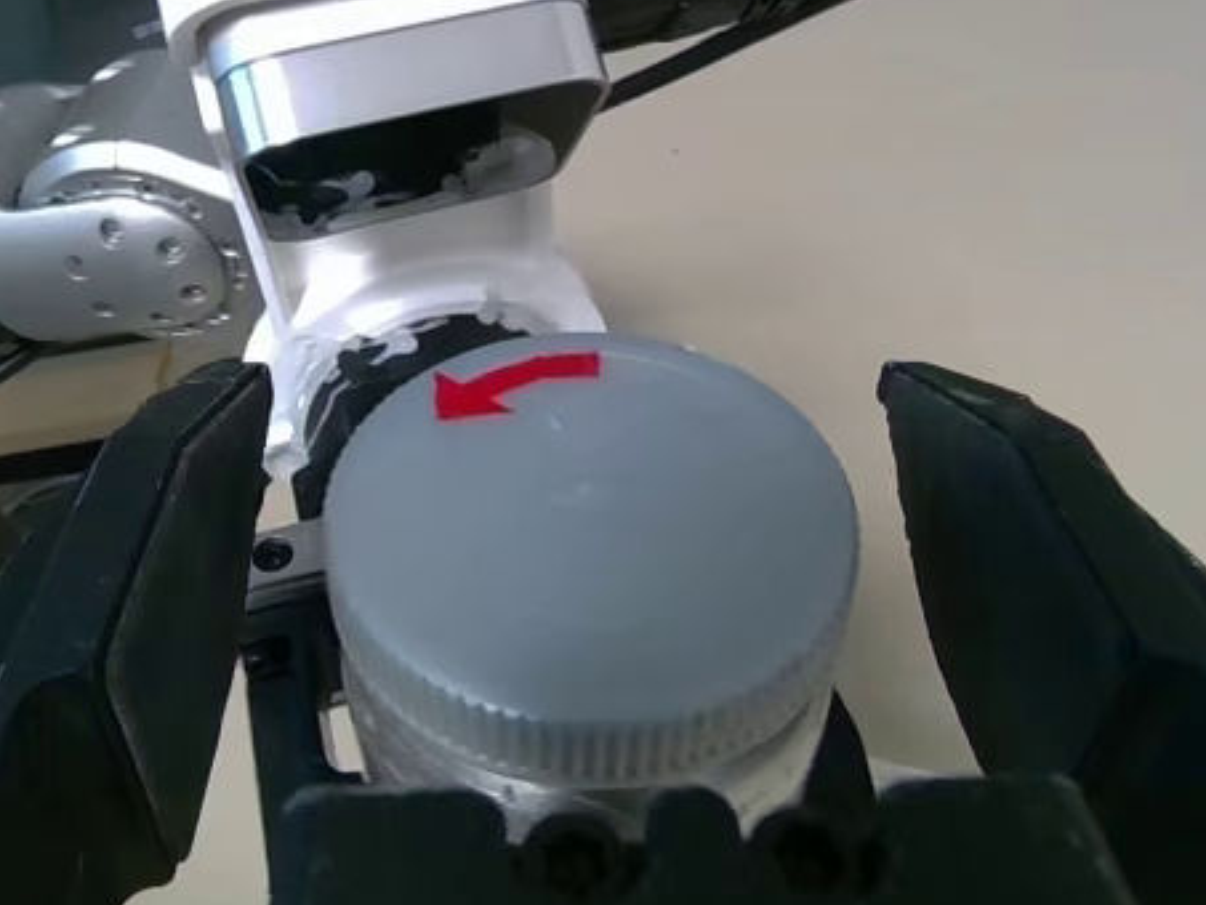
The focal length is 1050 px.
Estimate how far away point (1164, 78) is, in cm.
51.7
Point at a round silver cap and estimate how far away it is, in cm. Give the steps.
Pixel: (595, 533)
Endpoints: (331, 577), (854, 544)
Size in the image = sqrt((854 - 331)^2 + (577 - 544)^2) = 524 px
Actual size ≈ 4.7 cm
Depth = focal length * actual size / size in the image = 1050 * 4.7 / 524 = 9.4 cm
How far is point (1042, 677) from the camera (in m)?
0.09
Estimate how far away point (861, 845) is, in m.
0.06
